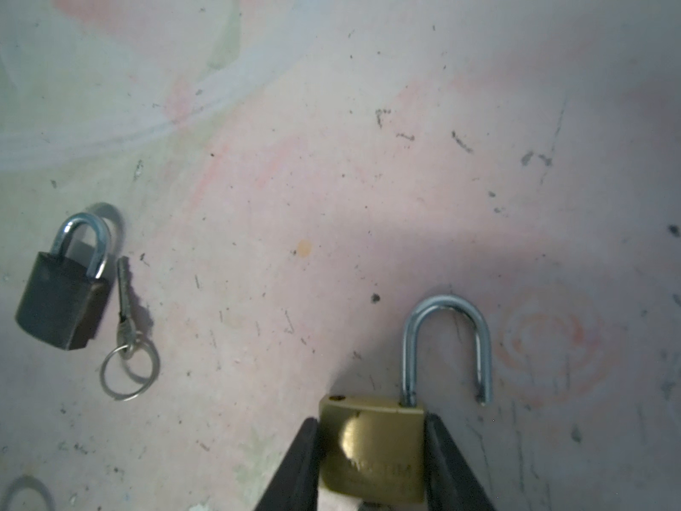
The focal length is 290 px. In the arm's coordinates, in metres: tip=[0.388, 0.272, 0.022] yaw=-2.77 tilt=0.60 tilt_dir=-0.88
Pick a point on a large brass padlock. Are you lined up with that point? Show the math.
Large brass padlock: pixel (373, 456)
Spot straight below the gripper: (365, 432)
Offset right in the image ≈ 0.004 m
Offset up in the image ≈ -0.005 m
Image right, in the arm's axes = (cos(yaw), sin(yaw)) = (cos(-2.77), sin(-2.77)) = (-0.932, -0.363)
Image up, in the arm's axes = (-sin(yaw), cos(yaw)) = (0.363, -0.932)
Move = offset right × image right + offset up × image up = 0.004 × (-0.932, -0.363) + (-0.005) × (0.363, -0.932) = (-0.006, 0.003) m
Goal = tip + move = (0.388, 0.272) + (-0.006, 0.003) = (0.382, 0.275) m
Distance to move = √((-0.006)² + 0.003²) = 0.007 m
Lined up (within 0.02 m)? 0.007 < 0.02, so yes
